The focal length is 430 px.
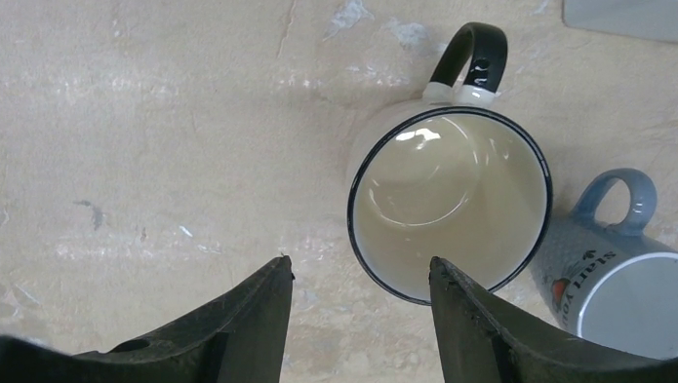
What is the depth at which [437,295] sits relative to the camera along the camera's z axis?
0.439ft

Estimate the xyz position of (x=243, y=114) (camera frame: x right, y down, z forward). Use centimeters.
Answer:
(-5.4, -4.4, 24.9)

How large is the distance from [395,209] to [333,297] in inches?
2.94

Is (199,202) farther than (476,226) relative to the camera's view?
Yes

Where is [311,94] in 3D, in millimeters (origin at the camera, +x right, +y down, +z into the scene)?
(-15, -55, 246)

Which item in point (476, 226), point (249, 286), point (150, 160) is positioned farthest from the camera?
point (150, 160)

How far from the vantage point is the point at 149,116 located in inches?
9.81

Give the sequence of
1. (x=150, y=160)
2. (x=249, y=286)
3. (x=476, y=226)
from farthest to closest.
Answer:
(x=150, y=160)
(x=476, y=226)
(x=249, y=286)

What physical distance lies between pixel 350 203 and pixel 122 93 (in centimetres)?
15.6

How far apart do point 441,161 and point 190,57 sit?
15.5cm

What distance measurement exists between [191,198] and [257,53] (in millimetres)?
95

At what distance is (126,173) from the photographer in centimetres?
25.8

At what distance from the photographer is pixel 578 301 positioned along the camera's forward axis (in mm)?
193

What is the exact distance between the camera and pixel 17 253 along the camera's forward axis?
272 mm

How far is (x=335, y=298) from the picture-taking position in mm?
285

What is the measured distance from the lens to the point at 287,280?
0.136m

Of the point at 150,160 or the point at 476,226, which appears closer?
the point at 476,226

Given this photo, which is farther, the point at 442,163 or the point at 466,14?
the point at 442,163

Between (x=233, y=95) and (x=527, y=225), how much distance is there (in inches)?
6.75

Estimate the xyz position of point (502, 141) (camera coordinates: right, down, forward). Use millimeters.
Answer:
(73, -22, 185)

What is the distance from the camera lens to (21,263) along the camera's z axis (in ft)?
0.897

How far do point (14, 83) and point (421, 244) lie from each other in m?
0.247

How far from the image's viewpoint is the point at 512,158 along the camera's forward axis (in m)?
0.194
